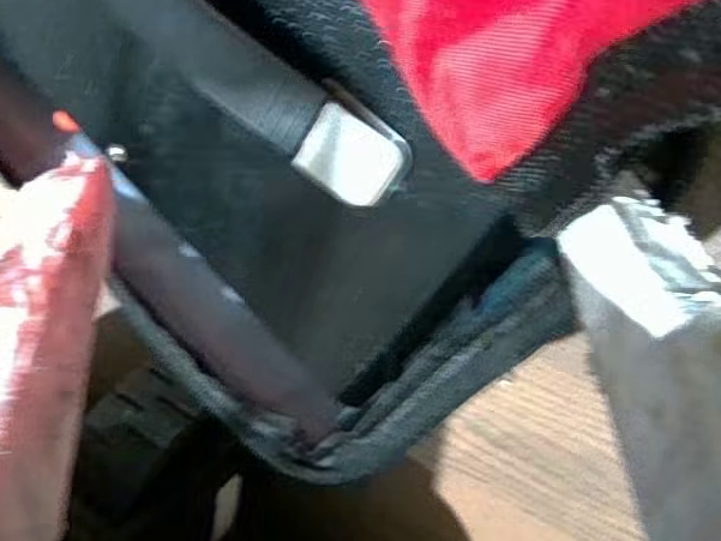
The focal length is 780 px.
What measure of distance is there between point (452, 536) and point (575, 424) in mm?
113

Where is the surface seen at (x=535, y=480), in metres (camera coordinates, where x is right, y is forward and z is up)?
(0.088, 0.417, -0.107)

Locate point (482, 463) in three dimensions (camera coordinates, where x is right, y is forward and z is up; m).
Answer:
(0.064, 0.432, -0.103)

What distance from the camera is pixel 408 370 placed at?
228 mm

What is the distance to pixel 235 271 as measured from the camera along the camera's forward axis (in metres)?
0.26

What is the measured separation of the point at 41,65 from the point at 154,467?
0.719ft

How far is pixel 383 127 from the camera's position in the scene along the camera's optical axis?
0.21 m

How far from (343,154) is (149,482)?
0.855 ft

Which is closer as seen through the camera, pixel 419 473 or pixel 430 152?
pixel 430 152

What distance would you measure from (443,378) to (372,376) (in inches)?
1.21

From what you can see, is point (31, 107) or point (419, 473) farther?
point (419, 473)

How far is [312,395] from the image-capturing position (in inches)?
10.05

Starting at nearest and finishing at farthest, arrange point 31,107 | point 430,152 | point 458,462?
point 430,152, point 31,107, point 458,462

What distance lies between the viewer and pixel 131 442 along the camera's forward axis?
41.5 centimetres

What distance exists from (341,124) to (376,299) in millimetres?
52

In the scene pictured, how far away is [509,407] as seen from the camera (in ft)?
1.35

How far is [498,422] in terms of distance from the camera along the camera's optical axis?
16.47 inches

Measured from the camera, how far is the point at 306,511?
52.0 cm

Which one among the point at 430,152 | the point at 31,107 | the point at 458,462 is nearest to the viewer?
the point at 430,152

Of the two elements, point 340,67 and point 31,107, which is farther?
point 31,107

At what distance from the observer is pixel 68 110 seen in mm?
297

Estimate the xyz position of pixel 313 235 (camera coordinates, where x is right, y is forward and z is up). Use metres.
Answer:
(-0.015, 0.233, 0.010)

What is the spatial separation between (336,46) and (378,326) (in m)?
0.08
